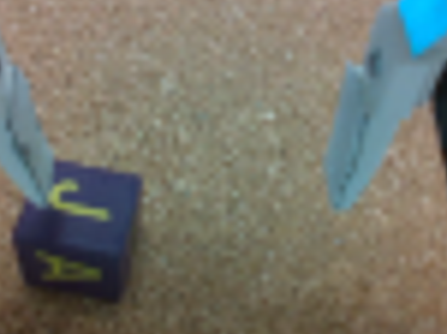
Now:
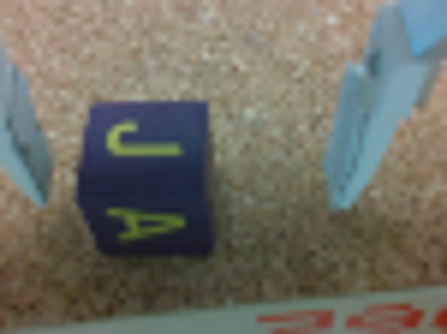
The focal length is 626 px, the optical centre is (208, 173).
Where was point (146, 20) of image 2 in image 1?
[112, 78]
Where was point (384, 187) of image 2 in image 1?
[273, 274]
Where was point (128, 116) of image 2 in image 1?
[73, 176]
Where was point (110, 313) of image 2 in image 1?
out of view
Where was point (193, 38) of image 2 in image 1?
[150, 104]
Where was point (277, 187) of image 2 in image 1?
[187, 255]
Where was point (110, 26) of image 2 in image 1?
[80, 77]
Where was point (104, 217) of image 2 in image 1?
[33, 257]
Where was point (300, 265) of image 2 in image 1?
[189, 326]
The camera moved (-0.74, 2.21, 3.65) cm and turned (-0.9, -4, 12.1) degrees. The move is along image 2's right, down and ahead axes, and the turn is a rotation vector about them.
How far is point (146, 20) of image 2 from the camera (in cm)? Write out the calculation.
In image 1: (112, 78)
Lens distortion: small
With the camera's turn undone = (112, 78) rotated by (0.9, 4, -12.1) degrees = (137, 86)
Shift in y = 86 - 20 = 66 px
Pixels from centre = 86 - 173 = -87 px
Depth = (focal length · move down - pixels from centre · move ahead) / shift = (626 · 2.21 - (-87) · 3.65) / 66 = (1383.46 - (-317.55)) / 66 = 1701.01 / 66 = 25.8 cm
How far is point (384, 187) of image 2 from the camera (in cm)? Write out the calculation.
In image 1: (273, 274)
Lens distortion: small
With the camera's turn undone = (273, 274) rotated by (0.9, 4, -12.1) degrees = (336, 244)
Shift in y = 244 - 187 = 57 px
Pixels from centre = 244 - 173 = 71 px
Depth = (focal length · move down - pixels from centre · move ahead) / shift = (626 · 2.21 - 71 · 3.65) / 57 = (1383.46 - 259.15) / 57 = 1124.31 / 57 = 19.7 cm
